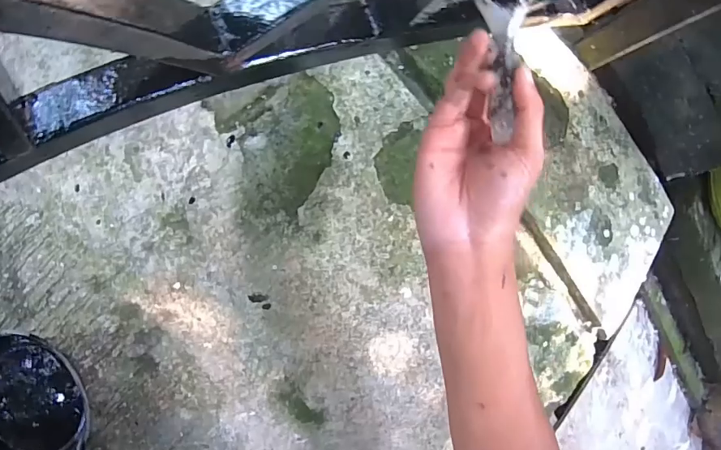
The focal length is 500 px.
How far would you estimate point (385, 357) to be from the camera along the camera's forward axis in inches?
19.70

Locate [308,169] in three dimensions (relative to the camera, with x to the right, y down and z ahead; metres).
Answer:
(-0.050, -0.054, 0.484)

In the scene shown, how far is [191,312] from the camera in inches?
18.31

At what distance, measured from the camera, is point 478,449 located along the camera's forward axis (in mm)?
319

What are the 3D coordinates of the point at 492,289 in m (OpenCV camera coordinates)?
(0.084, 0.040, 0.307)

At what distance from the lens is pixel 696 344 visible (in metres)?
0.81

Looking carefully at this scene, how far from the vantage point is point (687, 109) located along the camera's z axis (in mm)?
539

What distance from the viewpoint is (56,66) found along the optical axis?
44.0 centimetres

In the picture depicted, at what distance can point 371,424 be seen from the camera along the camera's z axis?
50.1 cm

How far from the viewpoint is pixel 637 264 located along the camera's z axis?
22.70 inches

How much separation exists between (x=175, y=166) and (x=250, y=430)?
277mm

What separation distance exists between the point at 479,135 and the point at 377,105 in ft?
0.62

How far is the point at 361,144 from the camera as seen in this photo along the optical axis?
49.4 cm

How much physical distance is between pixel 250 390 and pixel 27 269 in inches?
10.55

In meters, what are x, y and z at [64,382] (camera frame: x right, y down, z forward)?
(-0.289, 0.143, 0.402)
